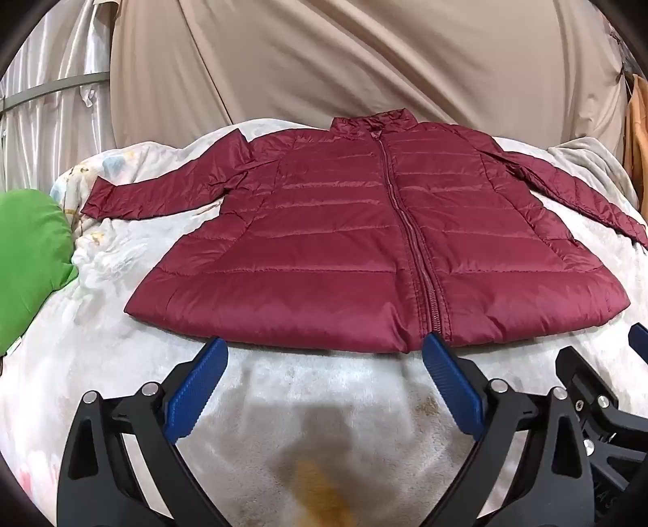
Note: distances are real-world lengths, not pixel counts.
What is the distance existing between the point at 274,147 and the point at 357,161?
0.19m

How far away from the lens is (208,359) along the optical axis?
9.1cm

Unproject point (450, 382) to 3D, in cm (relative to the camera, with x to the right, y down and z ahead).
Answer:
(4.7, 4.4, 7.8)

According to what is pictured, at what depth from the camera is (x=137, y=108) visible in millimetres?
479

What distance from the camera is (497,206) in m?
0.28

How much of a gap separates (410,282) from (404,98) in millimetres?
549

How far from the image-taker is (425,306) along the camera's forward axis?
0.449ft

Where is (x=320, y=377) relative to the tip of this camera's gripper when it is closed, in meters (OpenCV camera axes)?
(-0.002, 0.034, 0.012)

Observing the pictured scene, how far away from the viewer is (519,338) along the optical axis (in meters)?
0.12

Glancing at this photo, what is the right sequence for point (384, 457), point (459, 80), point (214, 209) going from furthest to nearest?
point (459, 80) > point (214, 209) > point (384, 457)

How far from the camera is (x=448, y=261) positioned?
170 millimetres

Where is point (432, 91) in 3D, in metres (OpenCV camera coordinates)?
(0.263, -0.424, 0.456)

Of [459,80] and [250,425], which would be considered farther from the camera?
[459,80]

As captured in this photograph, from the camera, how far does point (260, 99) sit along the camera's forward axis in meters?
0.52

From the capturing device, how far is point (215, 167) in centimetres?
40.9

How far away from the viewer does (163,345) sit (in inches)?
6.47

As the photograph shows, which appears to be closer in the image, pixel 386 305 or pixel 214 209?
pixel 386 305

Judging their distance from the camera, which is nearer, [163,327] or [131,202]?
[163,327]

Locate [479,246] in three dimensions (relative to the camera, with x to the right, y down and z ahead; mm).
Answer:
(133, -16, 185)

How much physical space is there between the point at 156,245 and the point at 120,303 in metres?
0.12

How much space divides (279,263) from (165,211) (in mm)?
334

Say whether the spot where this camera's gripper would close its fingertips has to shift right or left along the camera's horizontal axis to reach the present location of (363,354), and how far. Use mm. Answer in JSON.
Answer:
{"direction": "right", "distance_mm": 26}

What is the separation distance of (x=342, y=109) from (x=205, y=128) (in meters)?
0.38

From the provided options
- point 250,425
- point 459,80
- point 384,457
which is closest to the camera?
point 384,457

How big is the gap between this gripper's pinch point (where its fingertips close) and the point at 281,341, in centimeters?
3.1

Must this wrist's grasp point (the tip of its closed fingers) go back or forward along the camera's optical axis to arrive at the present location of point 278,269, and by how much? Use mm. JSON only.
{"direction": "forward", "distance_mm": 46}

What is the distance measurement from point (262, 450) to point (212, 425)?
1.40 inches
